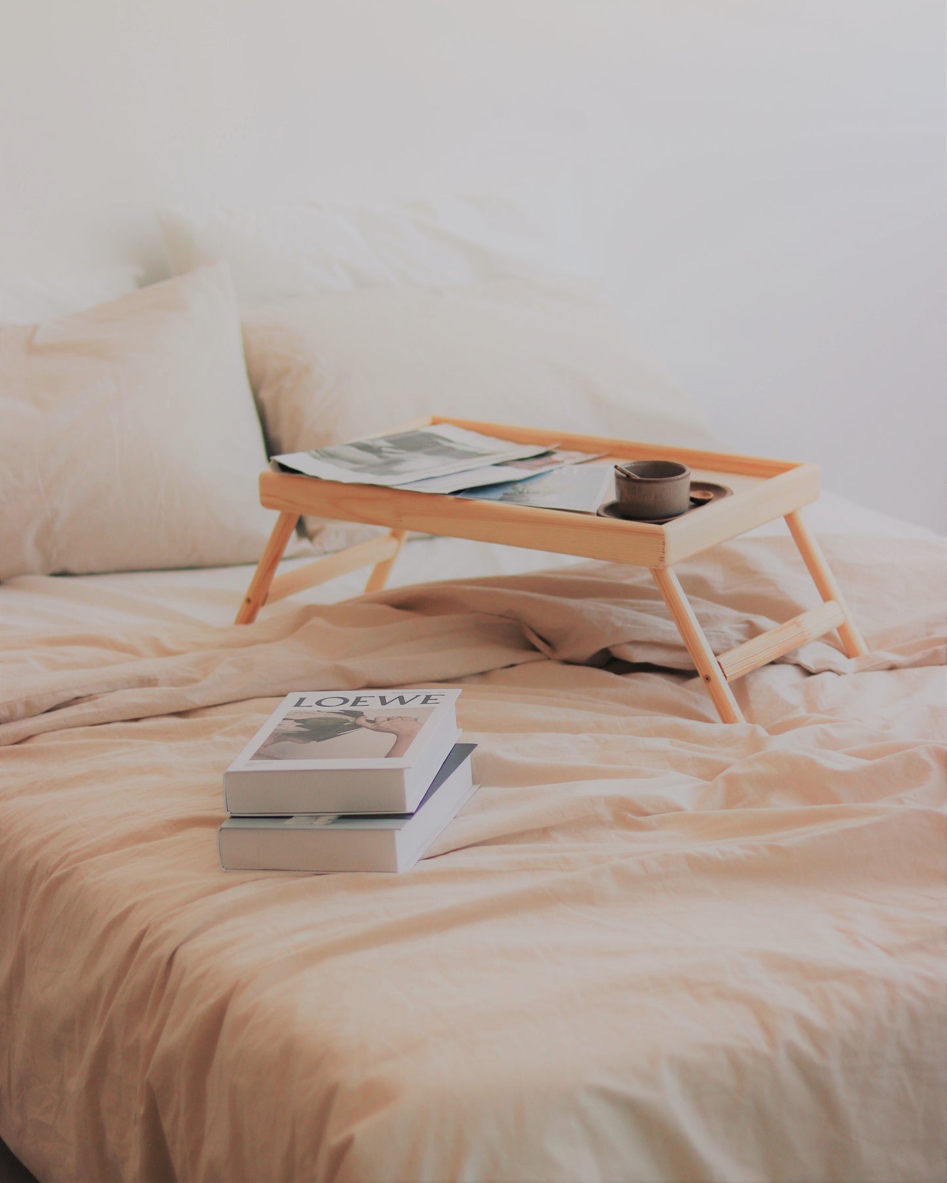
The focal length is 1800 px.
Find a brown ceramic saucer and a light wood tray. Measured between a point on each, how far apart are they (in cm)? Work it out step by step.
Brown ceramic saucer: pixel (696, 500), depth ≈ 176.0 cm
Light wood tray: pixel (573, 538), depth ≈ 166.6 cm
Offset in the image plane ≈ 13.2 cm
Depth offset = 176.0 - 166.6 = 9.4 cm
Total distance = sqrt(offset in the image plane^2 + depth offset^2) = sqrt(13.2^2 + 9.4^2) = 16.2 cm
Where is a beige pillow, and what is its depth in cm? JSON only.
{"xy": [453, 365], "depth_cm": 224.8}
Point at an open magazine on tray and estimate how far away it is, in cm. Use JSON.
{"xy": [409, 457], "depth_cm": 186.3}
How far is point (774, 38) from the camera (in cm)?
286.7
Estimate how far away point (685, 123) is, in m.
2.868
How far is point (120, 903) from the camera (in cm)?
137.1
